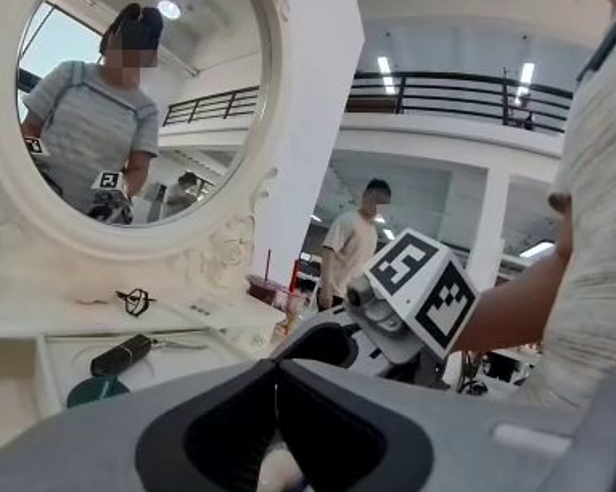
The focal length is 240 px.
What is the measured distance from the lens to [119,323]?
0.236 m

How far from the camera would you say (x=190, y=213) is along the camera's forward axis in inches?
16.75

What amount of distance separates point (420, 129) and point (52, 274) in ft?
10.174

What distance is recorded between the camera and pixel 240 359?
31.8cm

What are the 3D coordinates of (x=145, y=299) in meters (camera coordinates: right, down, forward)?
(-0.213, 0.073, 0.276)

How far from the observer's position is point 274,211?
64.5 centimetres

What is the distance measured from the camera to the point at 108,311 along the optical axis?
24.5 cm

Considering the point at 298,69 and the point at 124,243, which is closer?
the point at 124,243

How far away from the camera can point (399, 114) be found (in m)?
2.652

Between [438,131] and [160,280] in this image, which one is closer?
[160,280]

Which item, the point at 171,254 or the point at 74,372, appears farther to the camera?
the point at 171,254

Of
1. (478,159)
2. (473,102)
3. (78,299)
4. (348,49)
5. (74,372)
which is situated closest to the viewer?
(74,372)

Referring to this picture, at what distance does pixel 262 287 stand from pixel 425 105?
11.441 ft

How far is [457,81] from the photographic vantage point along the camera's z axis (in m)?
2.722

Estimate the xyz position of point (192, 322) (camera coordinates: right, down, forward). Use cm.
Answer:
(-17.1, 11.6, 32.9)

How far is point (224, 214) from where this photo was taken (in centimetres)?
46.8

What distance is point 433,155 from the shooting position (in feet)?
8.067

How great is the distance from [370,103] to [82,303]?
372.2 centimetres

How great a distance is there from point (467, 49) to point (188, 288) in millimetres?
5032

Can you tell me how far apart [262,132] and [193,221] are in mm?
255

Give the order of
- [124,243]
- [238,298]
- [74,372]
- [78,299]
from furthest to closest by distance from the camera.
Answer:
1. [238,298]
2. [124,243]
3. [78,299]
4. [74,372]

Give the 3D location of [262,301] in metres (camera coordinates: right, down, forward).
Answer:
(-0.115, 0.145, 0.615)

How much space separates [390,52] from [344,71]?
4.024 metres
